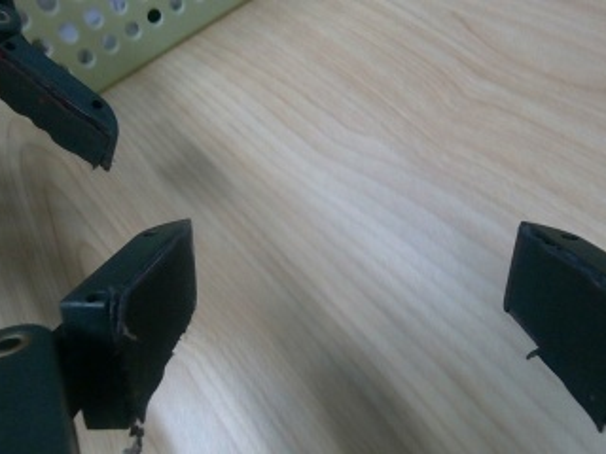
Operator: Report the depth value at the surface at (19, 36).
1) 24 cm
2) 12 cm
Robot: 2
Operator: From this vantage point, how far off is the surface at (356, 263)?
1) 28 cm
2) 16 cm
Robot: 2
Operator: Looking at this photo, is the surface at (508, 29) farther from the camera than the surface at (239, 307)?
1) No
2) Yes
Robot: 2
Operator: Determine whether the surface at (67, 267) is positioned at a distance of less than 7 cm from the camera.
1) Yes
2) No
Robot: 2
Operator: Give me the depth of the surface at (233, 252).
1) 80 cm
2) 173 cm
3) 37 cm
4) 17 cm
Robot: 4
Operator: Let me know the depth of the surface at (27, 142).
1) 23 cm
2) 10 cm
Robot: 1
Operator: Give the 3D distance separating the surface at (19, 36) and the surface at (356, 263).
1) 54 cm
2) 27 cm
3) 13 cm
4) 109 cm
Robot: 3
